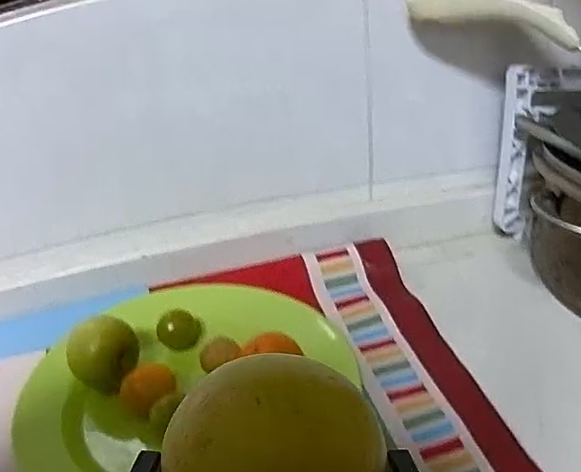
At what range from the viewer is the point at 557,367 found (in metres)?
0.333

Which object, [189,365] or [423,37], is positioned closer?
[189,365]

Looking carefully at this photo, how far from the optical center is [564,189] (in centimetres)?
35.1

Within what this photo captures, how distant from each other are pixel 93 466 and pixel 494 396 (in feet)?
0.826

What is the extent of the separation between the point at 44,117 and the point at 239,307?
205 millimetres

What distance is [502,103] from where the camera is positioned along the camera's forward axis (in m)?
0.462

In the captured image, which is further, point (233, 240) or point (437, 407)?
point (233, 240)

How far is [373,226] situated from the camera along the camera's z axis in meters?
0.463

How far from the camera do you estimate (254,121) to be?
412 millimetres

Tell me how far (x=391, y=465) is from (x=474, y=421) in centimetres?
22.2

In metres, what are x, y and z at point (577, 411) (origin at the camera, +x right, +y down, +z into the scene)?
(0.185, 0.106, 0.295)

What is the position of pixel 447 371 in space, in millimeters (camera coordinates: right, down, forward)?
(105, 88, 338)

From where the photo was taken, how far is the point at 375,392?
0.325 meters

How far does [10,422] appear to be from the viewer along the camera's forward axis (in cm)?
31.7

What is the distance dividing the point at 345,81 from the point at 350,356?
0.219m

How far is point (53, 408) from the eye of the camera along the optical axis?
1.012 feet

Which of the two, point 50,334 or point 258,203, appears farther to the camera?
point 258,203
